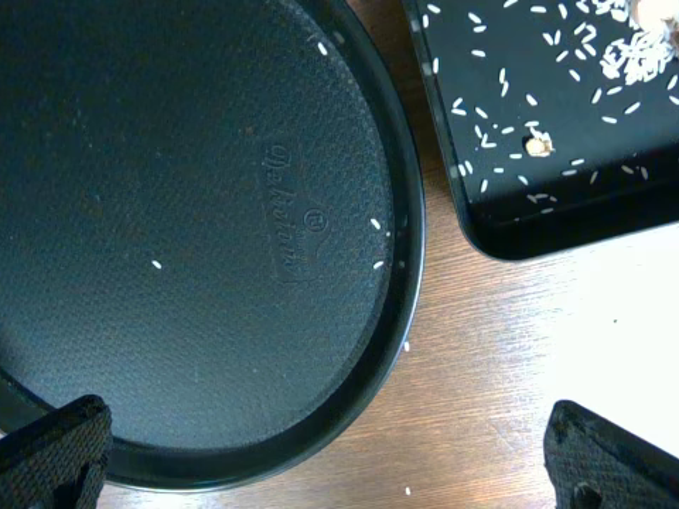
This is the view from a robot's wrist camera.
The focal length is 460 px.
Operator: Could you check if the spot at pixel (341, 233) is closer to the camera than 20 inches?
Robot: Yes.
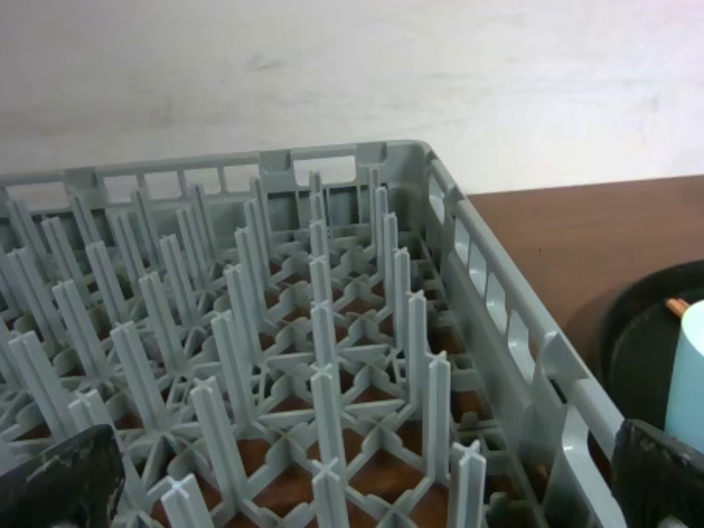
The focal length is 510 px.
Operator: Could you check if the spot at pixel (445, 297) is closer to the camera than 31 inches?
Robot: Yes.
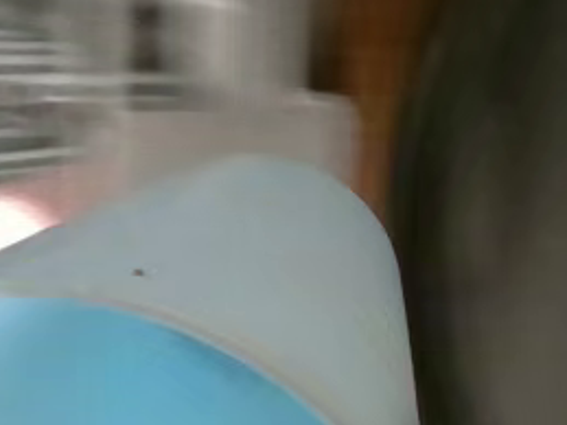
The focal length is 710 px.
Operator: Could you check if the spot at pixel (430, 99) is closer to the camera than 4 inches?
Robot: No.
